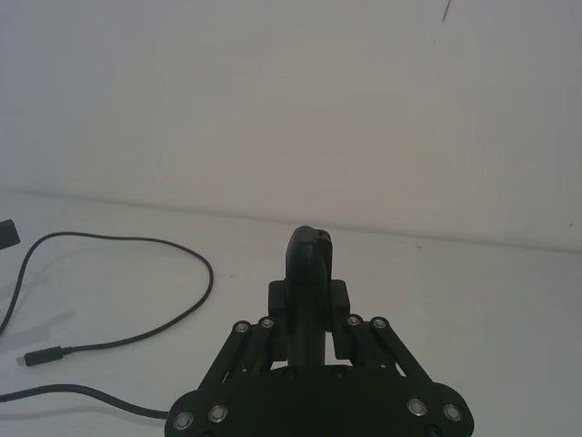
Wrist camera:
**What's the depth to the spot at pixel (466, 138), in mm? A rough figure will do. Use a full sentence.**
Along the camera's viewing axis, the spot at pixel (466, 138) is 476 mm out.

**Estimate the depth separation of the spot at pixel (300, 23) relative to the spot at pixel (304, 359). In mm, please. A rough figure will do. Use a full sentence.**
The range offset of the spot at pixel (300, 23) beyond the spot at pixel (304, 359) is 297 mm.

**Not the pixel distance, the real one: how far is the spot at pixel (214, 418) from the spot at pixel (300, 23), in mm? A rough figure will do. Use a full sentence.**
The spot at pixel (300, 23) lies at a distance from the spot at pixel (214, 418) of about 470 mm.

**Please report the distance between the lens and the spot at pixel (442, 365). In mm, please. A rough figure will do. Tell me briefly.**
The spot at pixel (442, 365) sits 322 mm from the camera.

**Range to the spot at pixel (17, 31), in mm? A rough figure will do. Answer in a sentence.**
The camera's distance to the spot at pixel (17, 31) comes out to 544 mm.

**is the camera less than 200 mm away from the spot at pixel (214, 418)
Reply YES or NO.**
YES

